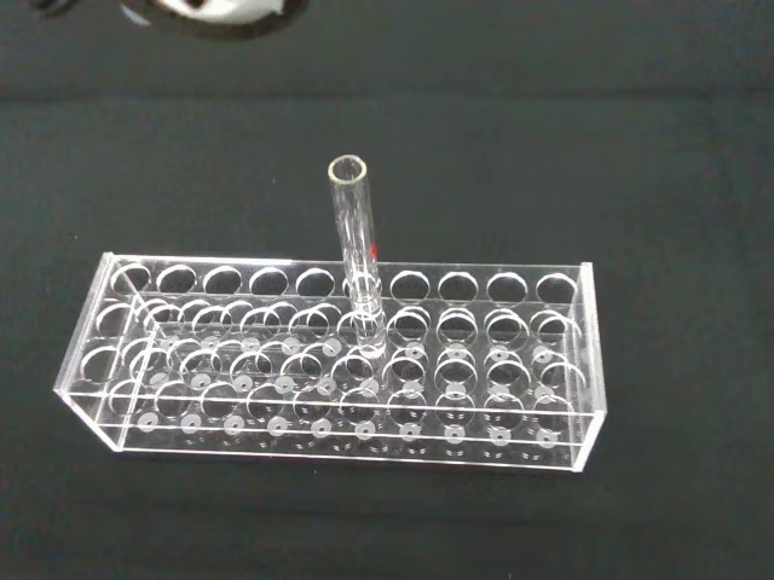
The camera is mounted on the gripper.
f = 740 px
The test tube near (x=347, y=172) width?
0.016 meters

